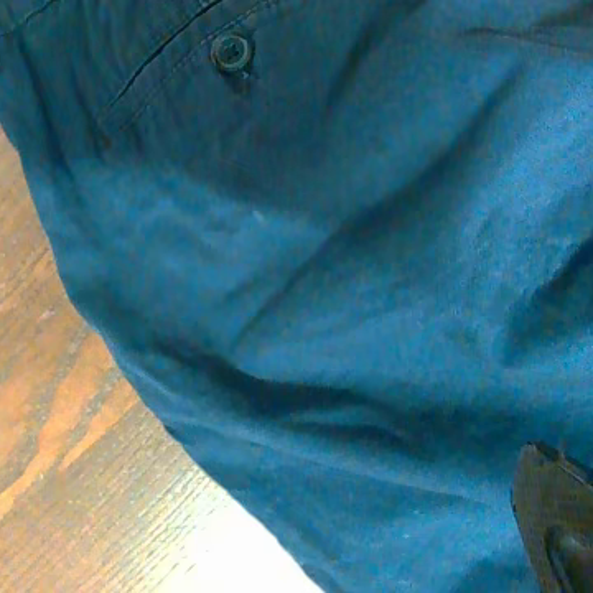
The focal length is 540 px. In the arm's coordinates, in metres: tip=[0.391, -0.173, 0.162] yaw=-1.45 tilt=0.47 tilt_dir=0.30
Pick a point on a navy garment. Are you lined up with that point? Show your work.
Navy garment: pixel (409, 208)
Going straight down, the gripper lands at: (273, 392)
Gap right in the image ≈ 0.047 m
Gap up in the image ≈ 0.067 m
Image right, in the arm's axes = (cos(yaw), sin(yaw)) = (cos(-1.45), sin(-1.45)) = (0.121, -0.993)
Image up, in the arm's axes = (-sin(yaw), cos(yaw)) = (0.993, 0.121)
Move = gap right × image right + gap up × image up = 0.047 × (0.121, -0.993) + 0.067 × (0.993, 0.121) = (0.072, -0.039) m
New position = tip + move = (0.391, -0.173) + (0.072, -0.039) = (0.463, -0.212) m
Distance to move = √(0.072² + (-0.039)²) = 0.082 m
Lined up (within 0.02 m)? 0.082 ≥ 0.02, so no
